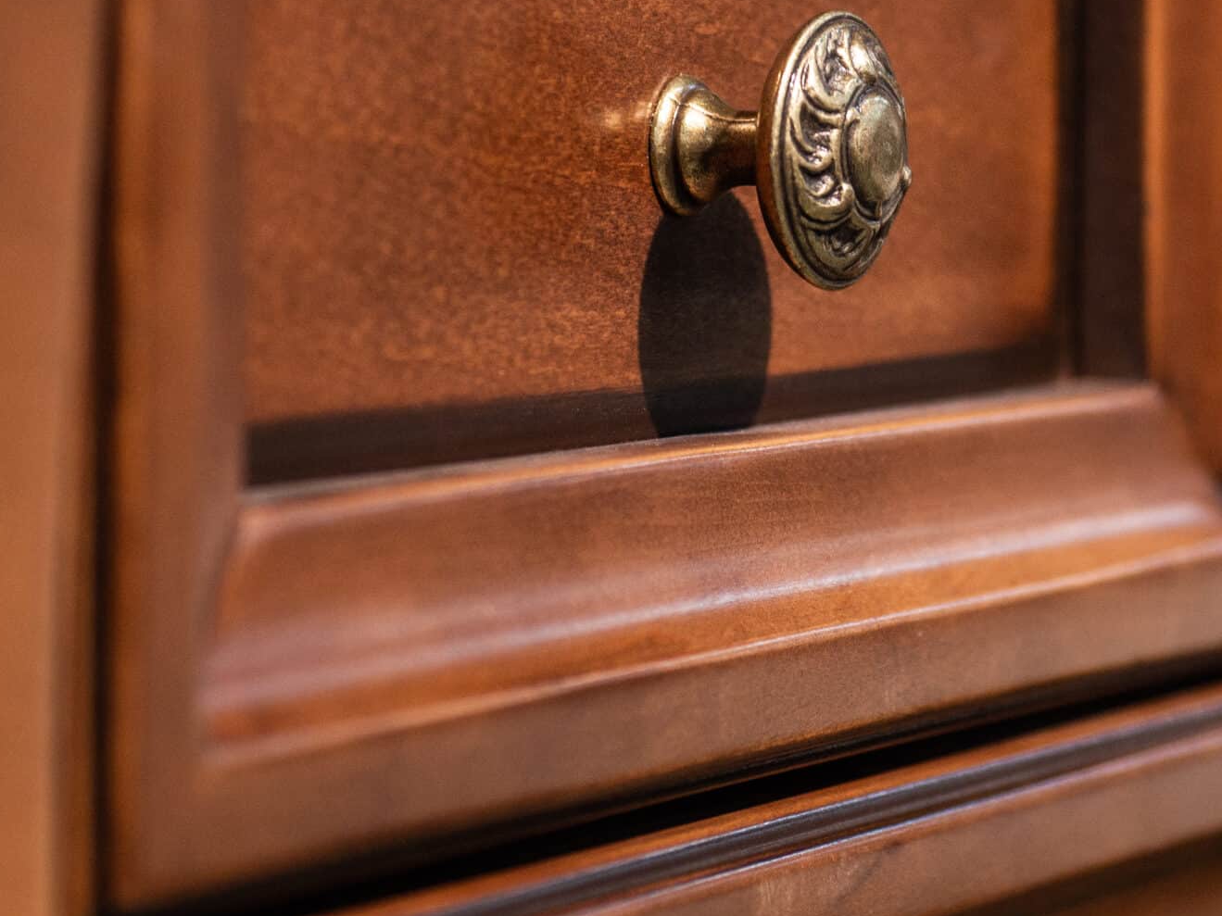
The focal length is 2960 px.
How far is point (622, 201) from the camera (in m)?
0.321
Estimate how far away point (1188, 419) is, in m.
0.369
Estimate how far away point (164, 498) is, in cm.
27.7
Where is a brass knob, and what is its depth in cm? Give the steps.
Position in the image: (798, 149)
Edge pixels: (648, 135), (909, 159)
Span in the image = √((909 − 648)² + (159 − 135)²) = 262 px
Real span ≈ 2.8 cm
Depth = focal length × real span ÷ span in the image = 2960 × 2.8 ÷ 262 = 31.6 cm
